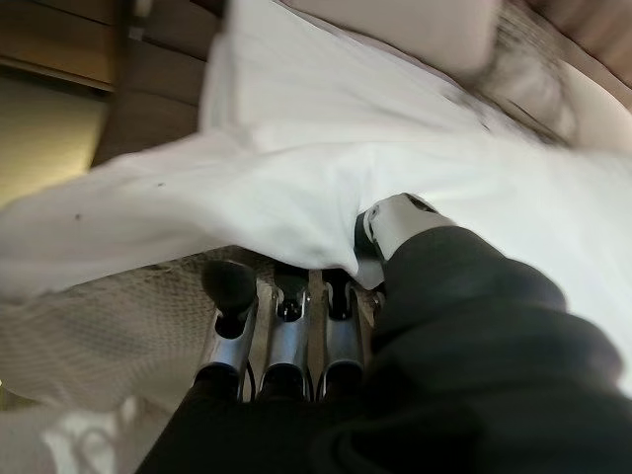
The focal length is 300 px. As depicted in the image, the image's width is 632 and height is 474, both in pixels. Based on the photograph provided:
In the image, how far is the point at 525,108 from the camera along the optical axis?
84.0 cm

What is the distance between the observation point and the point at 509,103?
2.734 feet

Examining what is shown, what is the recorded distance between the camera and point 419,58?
2.458 feet

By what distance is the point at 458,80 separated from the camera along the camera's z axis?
0.793 meters

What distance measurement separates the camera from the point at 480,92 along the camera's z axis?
80.9 cm

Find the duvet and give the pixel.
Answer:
[247,188]
